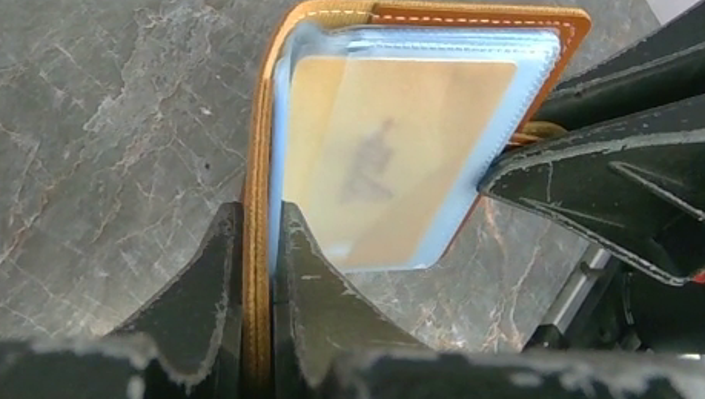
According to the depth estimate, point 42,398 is 32 millimetres from the camera.
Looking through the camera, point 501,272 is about 427 millimetres away.
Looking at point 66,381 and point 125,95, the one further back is point 125,95.
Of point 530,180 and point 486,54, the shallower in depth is point 486,54.
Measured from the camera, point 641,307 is 471 millimetres away.
